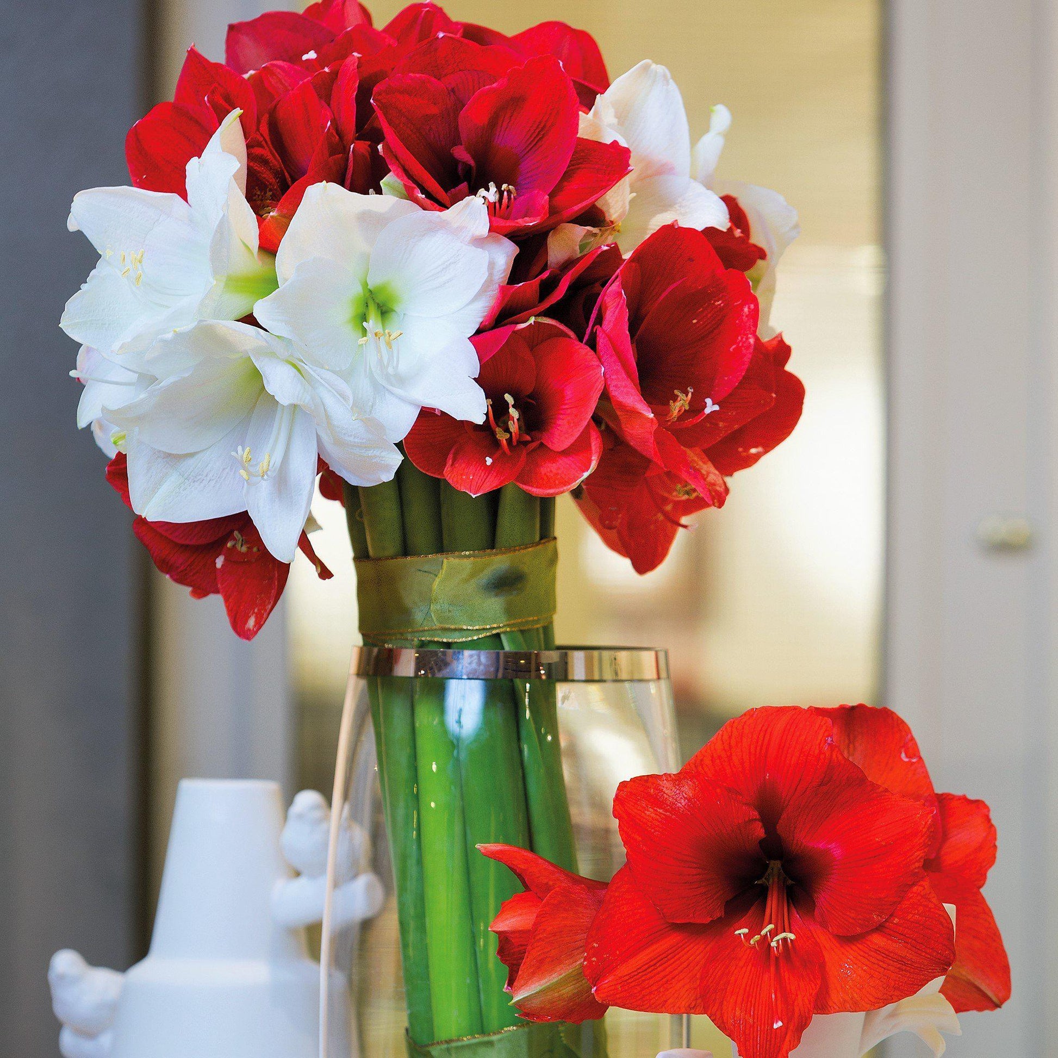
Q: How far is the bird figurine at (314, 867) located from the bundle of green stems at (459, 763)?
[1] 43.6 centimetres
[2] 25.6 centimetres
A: 2
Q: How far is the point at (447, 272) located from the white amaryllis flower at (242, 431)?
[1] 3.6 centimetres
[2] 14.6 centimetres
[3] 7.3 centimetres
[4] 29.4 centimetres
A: 2
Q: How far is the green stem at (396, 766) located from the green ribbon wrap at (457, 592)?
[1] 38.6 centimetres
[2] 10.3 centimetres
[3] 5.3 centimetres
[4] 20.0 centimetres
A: 2
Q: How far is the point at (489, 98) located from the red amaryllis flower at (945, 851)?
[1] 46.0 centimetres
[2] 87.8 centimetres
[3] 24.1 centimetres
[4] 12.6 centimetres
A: 1
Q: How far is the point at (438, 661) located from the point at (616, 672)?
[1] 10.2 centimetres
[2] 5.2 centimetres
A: 1
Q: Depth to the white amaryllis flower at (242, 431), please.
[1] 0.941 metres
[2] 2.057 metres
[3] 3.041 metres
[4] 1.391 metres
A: 1
